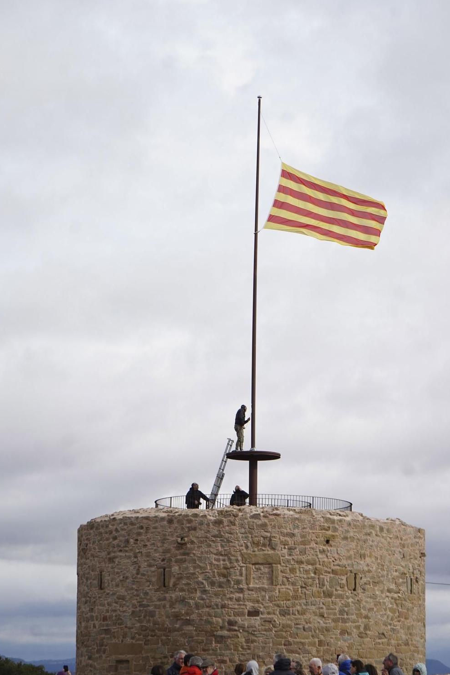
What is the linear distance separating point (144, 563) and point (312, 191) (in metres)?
8.50

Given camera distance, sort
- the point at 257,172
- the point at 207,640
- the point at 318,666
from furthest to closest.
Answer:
the point at 257,172 → the point at 207,640 → the point at 318,666

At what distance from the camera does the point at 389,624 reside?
23235 mm

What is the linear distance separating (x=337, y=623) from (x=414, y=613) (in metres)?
2.59

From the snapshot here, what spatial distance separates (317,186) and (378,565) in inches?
316

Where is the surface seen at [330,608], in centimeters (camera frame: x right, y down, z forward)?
(209, 536, 2245)

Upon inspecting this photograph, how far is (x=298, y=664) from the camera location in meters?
15.1

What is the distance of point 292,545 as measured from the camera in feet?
74.0

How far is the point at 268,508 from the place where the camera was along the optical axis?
2292 centimetres

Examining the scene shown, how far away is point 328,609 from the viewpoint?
22423 millimetres

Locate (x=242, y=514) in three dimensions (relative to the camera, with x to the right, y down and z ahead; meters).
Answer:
(0.35, 3.54, 22.76)

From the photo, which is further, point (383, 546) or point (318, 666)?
point (383, 546)

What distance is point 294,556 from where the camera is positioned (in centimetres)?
2250

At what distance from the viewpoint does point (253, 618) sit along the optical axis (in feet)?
72.6

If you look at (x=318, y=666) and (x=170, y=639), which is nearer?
(x=318, y=666)

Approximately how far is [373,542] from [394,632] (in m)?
1.89

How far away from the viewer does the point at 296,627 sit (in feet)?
72.6

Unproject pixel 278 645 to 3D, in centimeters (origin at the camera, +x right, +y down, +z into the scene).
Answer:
(104, 595, 2197)

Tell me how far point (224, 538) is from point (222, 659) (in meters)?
2.31

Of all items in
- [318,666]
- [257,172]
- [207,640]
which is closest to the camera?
[318,666]

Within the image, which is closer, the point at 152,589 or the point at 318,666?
the point at 318,666

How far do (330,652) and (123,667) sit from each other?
4223 millimetres

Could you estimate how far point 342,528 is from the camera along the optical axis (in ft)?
75.5
